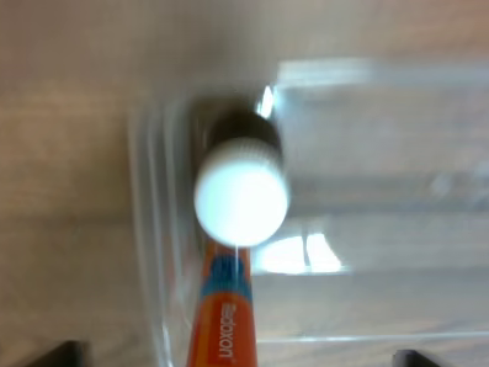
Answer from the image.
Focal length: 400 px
Input: What's the actual width across the white cap at x=242, y=191? (Unit: centimeters)
Output: 2.7 cm
